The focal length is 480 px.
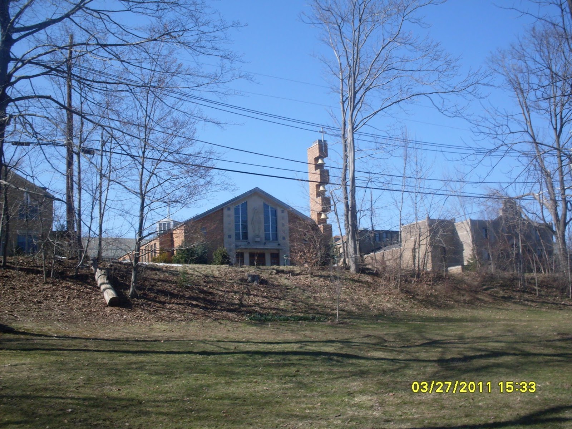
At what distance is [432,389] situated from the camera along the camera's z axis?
7504 millimetres

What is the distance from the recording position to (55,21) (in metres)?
8.73

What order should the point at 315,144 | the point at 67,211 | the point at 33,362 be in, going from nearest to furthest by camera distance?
the point at 33,362
the point at 67,211
the point at 315,144

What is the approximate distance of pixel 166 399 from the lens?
6.41 metres

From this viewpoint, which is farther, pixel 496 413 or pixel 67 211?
pixel 67 211

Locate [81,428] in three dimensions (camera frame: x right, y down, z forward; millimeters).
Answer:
(-2209, 2310, 5223)

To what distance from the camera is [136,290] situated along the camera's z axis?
15.6m

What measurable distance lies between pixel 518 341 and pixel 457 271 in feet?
54.5

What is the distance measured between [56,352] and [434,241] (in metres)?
20.7

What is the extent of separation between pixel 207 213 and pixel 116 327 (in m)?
19.7

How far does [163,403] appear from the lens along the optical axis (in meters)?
6.27

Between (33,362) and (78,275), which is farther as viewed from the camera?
(78,275)

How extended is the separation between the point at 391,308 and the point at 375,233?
6946mm

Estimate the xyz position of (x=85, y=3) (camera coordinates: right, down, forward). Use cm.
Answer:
(-363, -384, 877)

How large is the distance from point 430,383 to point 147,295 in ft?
34.7

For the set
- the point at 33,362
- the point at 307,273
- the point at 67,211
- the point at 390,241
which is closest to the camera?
the point at 33,362

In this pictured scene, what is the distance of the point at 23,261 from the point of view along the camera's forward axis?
1678cm

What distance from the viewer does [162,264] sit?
19.7 meters

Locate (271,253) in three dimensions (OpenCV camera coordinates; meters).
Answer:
(-1.01, 2.73, 33.72)

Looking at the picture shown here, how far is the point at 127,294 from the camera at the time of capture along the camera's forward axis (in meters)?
15.6

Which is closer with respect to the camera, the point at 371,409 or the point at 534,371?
the point at 371,409

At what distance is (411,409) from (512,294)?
60.2 ft

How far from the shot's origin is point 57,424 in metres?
5.24
